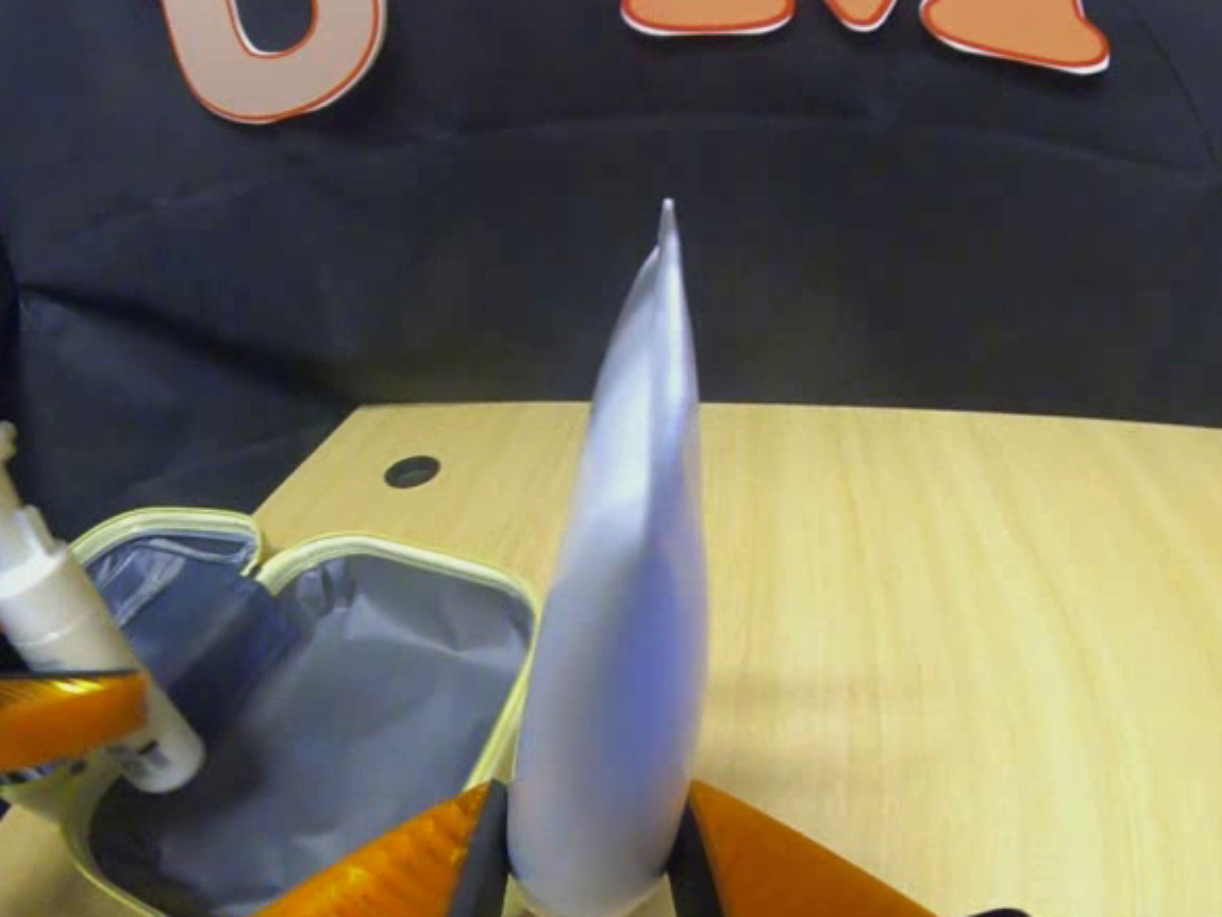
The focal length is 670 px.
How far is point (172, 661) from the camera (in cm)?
36.7
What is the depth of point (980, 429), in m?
0.568
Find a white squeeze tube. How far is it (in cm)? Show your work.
Position in the image: (619, 654)
Endpoints: (558, 554), (705, 577)
Size in pixels = sqrt((705 - 558)^2 + (577 - 554)^2) = 149 px
Real size ≈ 2.3 cm
Depth = focal length * real size / size in pixels = 670 * 2.3 / 149 = 10.3 cm
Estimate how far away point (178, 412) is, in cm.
64.2
